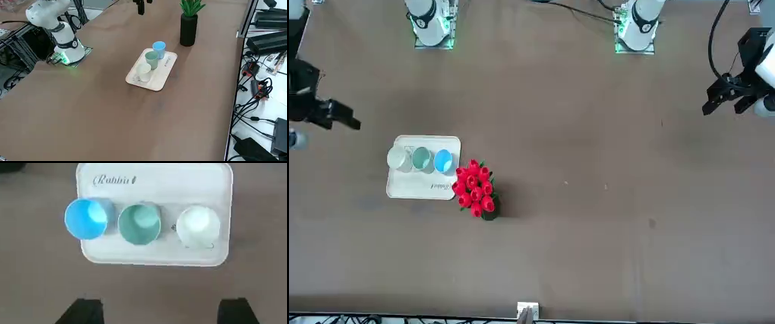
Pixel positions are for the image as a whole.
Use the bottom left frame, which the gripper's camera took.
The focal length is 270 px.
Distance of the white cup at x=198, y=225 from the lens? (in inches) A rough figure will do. 22in.
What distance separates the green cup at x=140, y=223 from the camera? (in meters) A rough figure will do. 0.55m.
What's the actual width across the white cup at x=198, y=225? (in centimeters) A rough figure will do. 9cm.
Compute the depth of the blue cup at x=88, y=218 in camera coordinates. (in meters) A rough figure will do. 0.53m.
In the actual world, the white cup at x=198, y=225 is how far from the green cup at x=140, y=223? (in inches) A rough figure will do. 5in.
